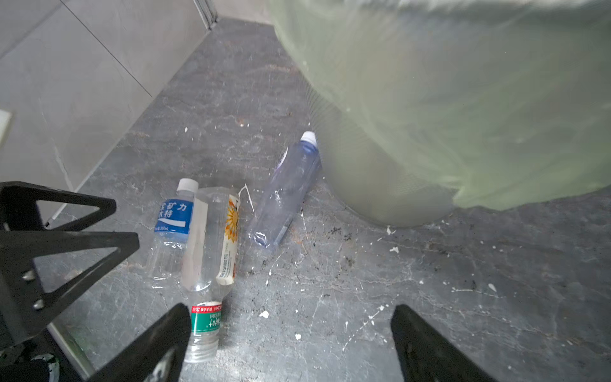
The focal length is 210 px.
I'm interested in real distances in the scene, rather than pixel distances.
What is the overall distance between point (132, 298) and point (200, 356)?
0.567 feet

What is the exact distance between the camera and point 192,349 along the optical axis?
0.256 meters

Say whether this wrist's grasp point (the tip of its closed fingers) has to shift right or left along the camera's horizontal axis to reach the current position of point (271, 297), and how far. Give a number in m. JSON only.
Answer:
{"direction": "left", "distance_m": 0.029}

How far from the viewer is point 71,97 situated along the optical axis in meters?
0.461

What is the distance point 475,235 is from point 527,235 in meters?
0.057

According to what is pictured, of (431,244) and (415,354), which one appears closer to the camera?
(415,354)

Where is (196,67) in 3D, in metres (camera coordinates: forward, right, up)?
(0.536, -0.238, 0.288)

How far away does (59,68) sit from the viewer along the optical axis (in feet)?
1.411

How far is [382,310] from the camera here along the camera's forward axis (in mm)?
271

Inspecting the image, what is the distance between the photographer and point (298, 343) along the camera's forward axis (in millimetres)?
276

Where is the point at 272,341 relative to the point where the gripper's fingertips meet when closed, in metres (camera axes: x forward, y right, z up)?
(0.189, -0.024, -0.136)

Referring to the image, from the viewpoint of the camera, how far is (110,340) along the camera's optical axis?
1.073ft

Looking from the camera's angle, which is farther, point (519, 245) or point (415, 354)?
point (519, 245)

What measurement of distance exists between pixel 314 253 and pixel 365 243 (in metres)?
0.073

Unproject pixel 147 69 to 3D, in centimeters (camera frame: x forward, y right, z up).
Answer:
(56.4, -38.0, 29.8)

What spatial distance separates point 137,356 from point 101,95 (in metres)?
0.647

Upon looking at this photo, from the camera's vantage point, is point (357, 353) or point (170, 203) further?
point (170, 203)

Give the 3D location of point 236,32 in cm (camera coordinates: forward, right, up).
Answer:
(55.6, -14.3, 38.5)

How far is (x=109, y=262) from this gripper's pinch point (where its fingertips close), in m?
0.163

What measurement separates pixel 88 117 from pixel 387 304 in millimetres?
700

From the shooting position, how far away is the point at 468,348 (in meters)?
0.242

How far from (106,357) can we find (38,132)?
439 mm

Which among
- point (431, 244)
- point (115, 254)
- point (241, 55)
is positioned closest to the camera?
point (115, 254)

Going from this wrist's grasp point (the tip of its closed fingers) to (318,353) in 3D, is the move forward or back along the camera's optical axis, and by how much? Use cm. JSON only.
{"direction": "forward", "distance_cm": 17.4}

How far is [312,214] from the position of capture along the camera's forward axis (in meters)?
0.336

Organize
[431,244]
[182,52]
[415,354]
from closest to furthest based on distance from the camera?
[415,354] → [431,244] → [182,52]

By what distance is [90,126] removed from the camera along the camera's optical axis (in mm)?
507
